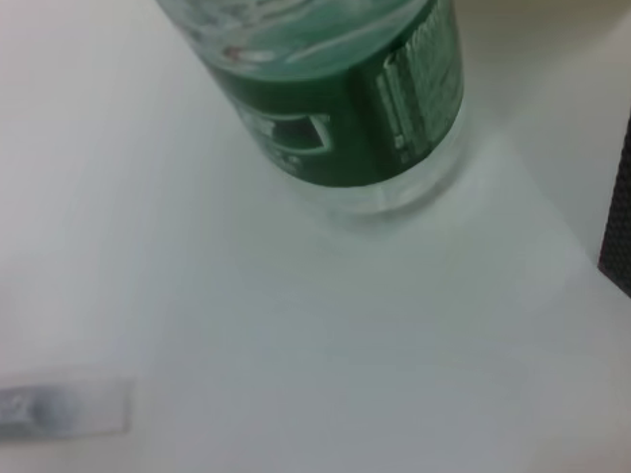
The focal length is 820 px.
Depth reading at the spot at (311, 47)?
(a) 0.281 m
(b) 0.521 m
(c) 0.152 m
(c)
Tell me which of the spot at (166, 441) and the spot at (427, 108) is more distant from the lens.
(a) the spot at (427, 108)
(b) the spot at (166, 441)
(b)
Estimate how far from the lens the spot at (83, 445) is.
(a) 0.125 m
(b) 0.231 m
(b)
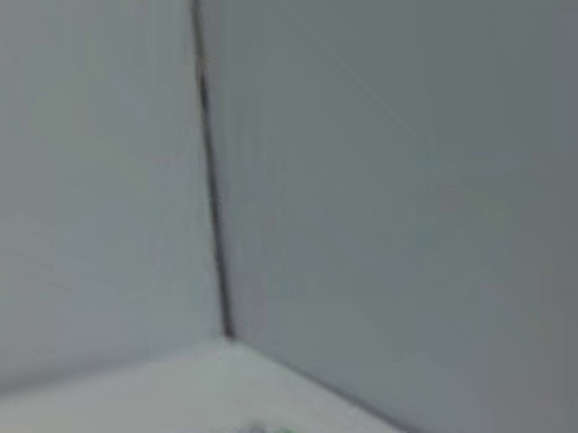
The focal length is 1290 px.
Depth reading at the spot at (389, 404)?
(a) 3.223 m
(b) 6.721 m
(c) 1.546 m
(d) 0.741 m
(d)
Tell me which of the spot at (446, 233) and the spot at (126, 54) is more distant from the lens.
(a) the spot at (446, 233)
(b) the spot at (126, 54)
(b)
Estimate how far from the lens the spot at (402, 129) is.
(a) 1.032 m
(b) 0.668 m
(c) 1.595 m
(d) 2.464 m
(b)
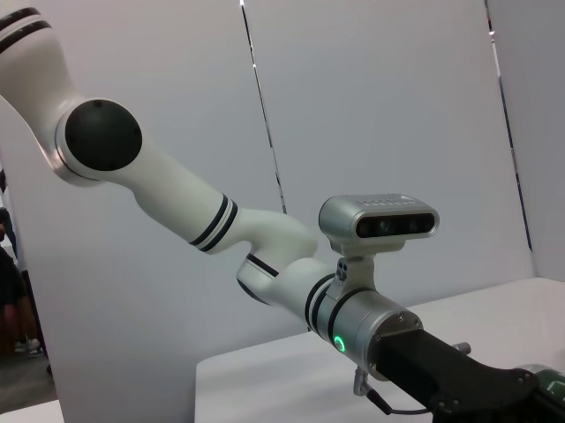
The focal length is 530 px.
Depth reading at the spot at (205, 131)?
(a) 0.272 m
(b) 0.481 m
(c) 0.848 m
(d) 1.497 m
(c)
Tell me which of the spot at (45, 119) and the spot at (211, 103) is more distant from the lens.
(a) the spot at (211, 103)
(b) the spot at (45, 119)
(a)
Estimate how far from the lens the spot at (372, 33) is.
(a) 0.457 m
(b) 3.174 m
(c) 1.664 m
(d) 0.872 m
(d)
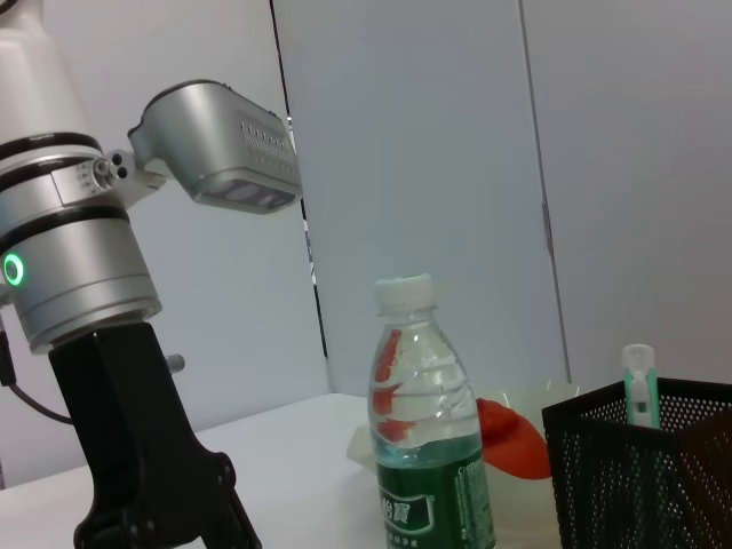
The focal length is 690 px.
Depth reading at the spot at (134, 490)?
(a) 0.304 m
(b) 0.215 m
(a)
Tell me which of the spot at (509, 412) and the spot at (421, 437) is more distant from the lens.
(a) the spot at (509, 412)
(b) the spot at (421, 437)
(a)
Estimate how far from the lens the spot at (594, 474) is.
(a) 1.972 m
(b) 0.570 m
(c) 0.306 m
(d) 1.060 m
(c)
